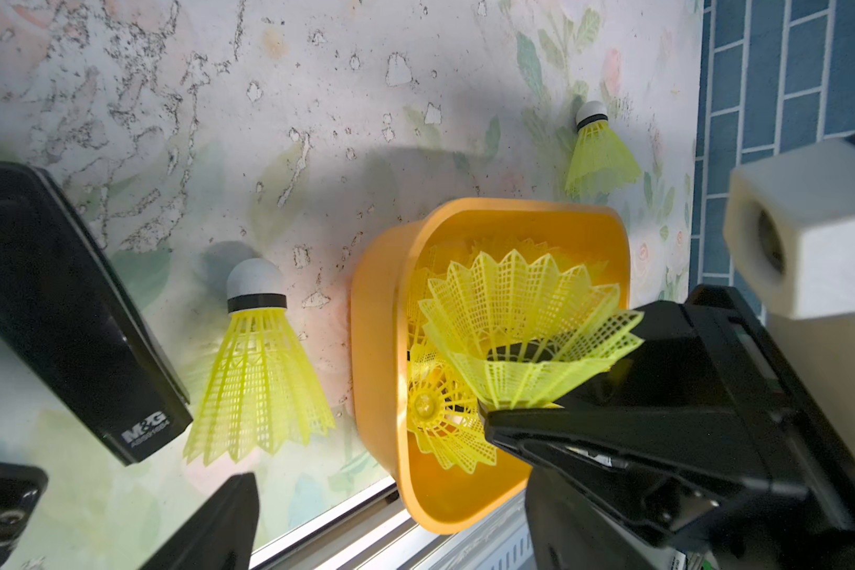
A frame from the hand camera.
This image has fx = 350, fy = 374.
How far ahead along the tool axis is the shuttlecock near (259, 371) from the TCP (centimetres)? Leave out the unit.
5.7
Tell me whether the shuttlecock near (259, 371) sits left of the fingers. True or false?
True
